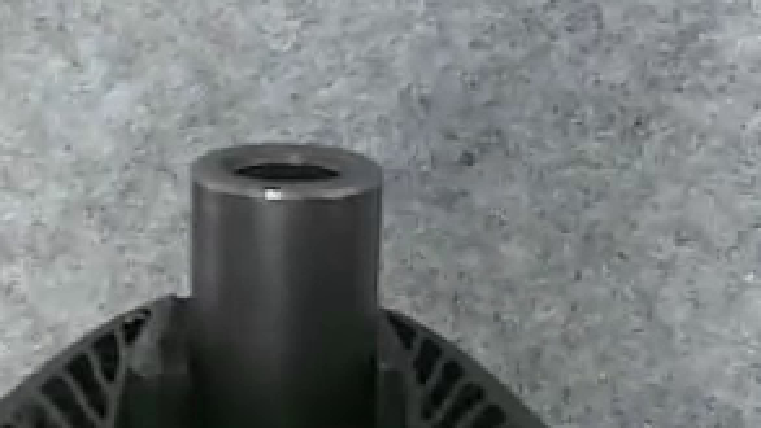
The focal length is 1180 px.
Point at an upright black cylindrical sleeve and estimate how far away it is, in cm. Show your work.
Position in the image: (284, 263)
Opposite edges: (193, 339), (375, 339)
Size in pixels = 375 - 193 = 182 px
Physical size: about 1.9 cm
Distance from the camera = focal length * physical size / size in pixels = 1180 * 1.9 / 182 = 12.3 cm
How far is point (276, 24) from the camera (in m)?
0.27
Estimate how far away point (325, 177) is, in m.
0.13
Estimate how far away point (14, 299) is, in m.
0.25
